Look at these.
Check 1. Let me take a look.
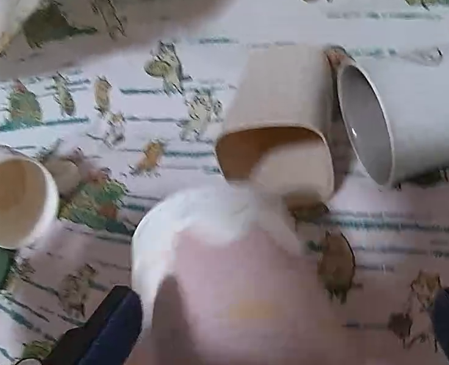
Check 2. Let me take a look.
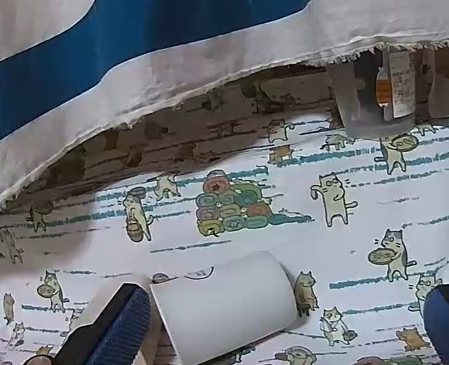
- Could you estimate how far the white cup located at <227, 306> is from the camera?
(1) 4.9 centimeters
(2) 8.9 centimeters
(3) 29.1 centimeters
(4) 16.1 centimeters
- 3
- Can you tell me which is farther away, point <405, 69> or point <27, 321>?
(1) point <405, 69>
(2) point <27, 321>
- 2
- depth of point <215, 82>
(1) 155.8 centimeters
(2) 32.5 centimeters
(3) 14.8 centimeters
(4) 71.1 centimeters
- 2
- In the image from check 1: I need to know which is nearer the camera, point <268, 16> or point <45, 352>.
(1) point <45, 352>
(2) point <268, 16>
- 1
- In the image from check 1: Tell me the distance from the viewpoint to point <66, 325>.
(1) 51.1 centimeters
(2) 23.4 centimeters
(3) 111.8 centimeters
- 2
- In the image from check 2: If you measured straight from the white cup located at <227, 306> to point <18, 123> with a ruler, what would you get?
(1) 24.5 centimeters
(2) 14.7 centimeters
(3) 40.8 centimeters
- 1
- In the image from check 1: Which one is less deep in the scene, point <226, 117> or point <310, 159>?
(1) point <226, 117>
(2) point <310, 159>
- 1
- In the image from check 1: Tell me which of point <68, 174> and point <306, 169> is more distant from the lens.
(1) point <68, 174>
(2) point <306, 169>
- 1
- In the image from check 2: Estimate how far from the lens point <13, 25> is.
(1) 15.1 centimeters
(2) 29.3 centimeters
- 2
